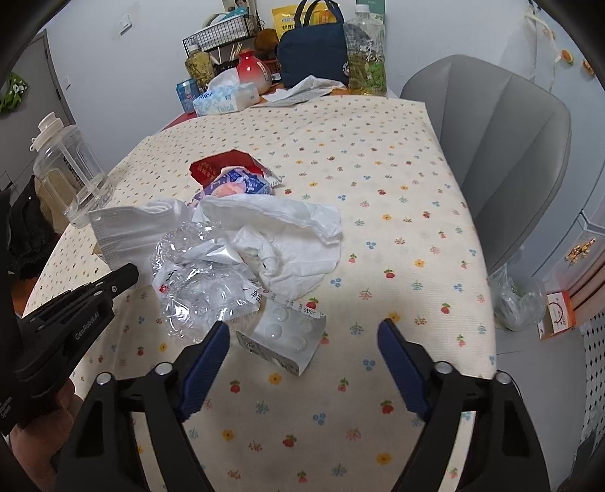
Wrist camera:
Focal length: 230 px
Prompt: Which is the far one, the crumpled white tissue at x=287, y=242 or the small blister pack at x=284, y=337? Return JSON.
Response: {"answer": "crumpled white tissue"}

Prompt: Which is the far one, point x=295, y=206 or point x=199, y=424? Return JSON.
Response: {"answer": "point x=295, y=206"}

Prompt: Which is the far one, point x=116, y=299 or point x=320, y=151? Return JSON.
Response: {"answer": "point x=320, y=151"}

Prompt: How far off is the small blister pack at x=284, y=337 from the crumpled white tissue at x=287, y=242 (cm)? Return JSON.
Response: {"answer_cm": 7.6}

